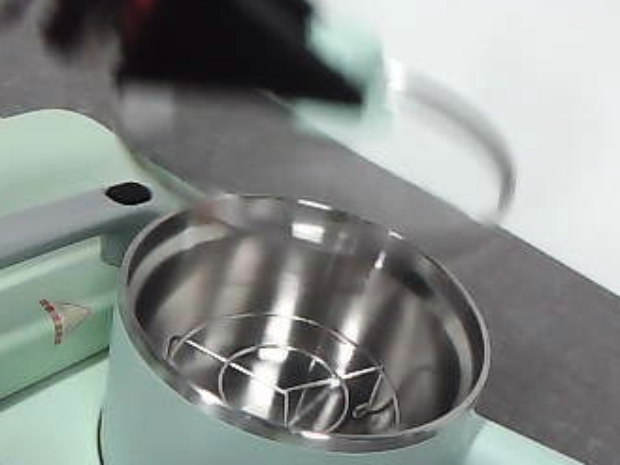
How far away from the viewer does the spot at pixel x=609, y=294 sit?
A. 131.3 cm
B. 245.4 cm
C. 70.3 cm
C. 70.3 cm
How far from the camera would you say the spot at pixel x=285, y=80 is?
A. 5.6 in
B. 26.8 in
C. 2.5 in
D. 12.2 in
D. 12.2 in
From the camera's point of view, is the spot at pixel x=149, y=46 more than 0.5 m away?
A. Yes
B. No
B. No
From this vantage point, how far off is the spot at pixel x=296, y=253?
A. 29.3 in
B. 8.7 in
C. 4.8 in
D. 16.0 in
D. 16.0 in
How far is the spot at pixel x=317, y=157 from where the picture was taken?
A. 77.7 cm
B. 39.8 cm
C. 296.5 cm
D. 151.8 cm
A. 77.7 cm
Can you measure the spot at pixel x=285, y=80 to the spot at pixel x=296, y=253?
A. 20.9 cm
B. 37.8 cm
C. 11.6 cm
C. 11.6 cm
